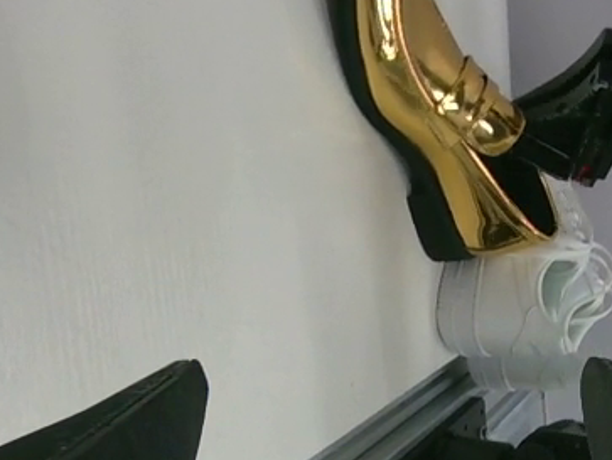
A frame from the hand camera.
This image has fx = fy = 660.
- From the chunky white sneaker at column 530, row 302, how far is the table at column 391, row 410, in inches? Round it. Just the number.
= 6
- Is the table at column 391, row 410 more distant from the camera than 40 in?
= no
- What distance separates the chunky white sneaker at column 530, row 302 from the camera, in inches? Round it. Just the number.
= 21
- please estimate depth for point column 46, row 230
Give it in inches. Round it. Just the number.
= 11
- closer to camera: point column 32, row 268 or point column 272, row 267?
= point column 32, row 268
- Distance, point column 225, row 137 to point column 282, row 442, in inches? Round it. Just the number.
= 7
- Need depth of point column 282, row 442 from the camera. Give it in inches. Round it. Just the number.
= 16
